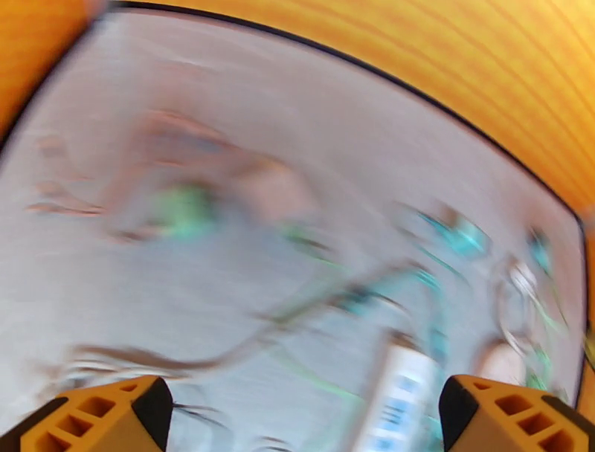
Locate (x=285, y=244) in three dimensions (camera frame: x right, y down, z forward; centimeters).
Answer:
(-1.5, 0.6, 30.5)

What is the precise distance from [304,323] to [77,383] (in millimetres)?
234

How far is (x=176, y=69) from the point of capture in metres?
0.323

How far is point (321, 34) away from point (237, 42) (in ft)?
0.417

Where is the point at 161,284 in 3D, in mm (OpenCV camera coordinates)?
(-125, 41, 260)

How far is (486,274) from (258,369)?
0.327 metres

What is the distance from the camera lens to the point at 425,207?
371 mm

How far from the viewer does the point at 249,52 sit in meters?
0.360

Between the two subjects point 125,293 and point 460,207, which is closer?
point 125,293

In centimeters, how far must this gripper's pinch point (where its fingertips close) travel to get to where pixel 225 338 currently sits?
19.2

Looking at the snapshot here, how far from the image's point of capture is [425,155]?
15.62 inches

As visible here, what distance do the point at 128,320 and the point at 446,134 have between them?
19.07 inches

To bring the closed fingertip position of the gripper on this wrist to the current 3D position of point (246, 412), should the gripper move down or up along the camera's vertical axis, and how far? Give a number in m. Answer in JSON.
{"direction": "down", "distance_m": 0.110}

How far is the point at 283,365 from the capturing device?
10.76 inches

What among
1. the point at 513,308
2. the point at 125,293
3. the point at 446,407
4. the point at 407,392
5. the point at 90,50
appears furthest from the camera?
the point at 513,308

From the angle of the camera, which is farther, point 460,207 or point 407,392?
point 460,207

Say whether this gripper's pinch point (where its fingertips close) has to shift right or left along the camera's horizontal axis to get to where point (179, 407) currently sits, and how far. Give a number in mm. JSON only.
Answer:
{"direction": "left", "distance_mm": 111}

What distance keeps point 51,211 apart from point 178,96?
0.193m

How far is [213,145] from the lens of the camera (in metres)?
0.310

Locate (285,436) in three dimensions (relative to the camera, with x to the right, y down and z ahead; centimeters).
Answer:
(-1.4, 18.9, 25.3)

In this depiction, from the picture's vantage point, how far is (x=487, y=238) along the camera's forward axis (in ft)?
1.301

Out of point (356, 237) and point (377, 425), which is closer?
point (377, 425)

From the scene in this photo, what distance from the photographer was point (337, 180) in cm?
34.2

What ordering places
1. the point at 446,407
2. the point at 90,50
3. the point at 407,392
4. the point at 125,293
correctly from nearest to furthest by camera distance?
the point at 446,407 < the point at 125,293 < the point at 407,392 < the point at 90,50

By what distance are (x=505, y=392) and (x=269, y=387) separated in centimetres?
23.3

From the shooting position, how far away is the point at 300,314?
29.1 cm

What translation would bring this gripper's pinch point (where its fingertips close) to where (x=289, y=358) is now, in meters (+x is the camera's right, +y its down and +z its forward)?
(-0.012, 0.063, 0.186)
